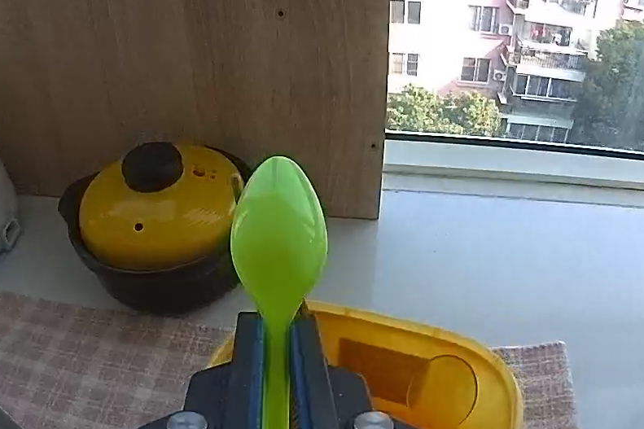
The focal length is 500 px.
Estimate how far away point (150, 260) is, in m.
0.371
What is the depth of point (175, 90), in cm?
45.8
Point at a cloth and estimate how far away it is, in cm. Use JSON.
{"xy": [70, 361], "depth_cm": 38.8}
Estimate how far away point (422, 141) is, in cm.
56.1
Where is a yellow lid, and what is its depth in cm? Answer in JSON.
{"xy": [161, 207], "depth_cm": 38.5}
